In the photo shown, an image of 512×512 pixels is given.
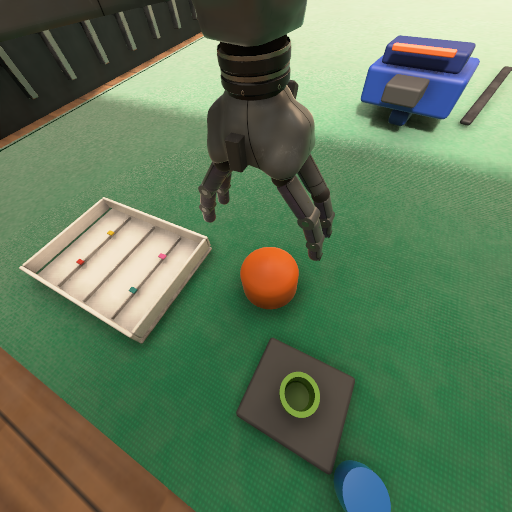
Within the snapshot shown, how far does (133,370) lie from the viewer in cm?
44.4

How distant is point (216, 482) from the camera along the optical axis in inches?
13.69

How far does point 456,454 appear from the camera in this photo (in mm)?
346

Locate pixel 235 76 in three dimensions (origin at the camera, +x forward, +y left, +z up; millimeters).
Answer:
(182, 16, 140)

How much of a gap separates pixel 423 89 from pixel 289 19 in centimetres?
73.7

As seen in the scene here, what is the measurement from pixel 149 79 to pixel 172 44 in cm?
54.6

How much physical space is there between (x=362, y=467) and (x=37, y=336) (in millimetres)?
640

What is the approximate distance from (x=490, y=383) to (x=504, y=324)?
12.5cm

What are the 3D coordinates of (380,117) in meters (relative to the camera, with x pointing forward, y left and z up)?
(0.884, -0.471, 0.524)

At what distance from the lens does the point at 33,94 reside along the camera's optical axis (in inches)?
40.32

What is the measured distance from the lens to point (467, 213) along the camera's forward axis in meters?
0.597

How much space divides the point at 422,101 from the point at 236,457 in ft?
3.366

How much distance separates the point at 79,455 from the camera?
1.249 feet

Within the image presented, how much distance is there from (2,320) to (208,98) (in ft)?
3.597

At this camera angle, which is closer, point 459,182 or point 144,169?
point 459,182

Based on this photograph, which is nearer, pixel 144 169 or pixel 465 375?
pixel 465 375

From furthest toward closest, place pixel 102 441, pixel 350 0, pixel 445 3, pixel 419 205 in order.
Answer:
pixel 350 0 > pixel 445 3 > pixel 419 205 > pixel 102 441

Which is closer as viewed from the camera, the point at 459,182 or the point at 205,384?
the point at 205,384

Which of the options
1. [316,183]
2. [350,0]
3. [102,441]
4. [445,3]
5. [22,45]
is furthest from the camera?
[350,0]

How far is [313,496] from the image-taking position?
33.2 centimetres

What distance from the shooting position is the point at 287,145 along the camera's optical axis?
0.211 metres

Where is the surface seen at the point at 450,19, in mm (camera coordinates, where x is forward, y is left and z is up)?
(1470, -1224, 1488)

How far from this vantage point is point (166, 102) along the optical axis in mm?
1093
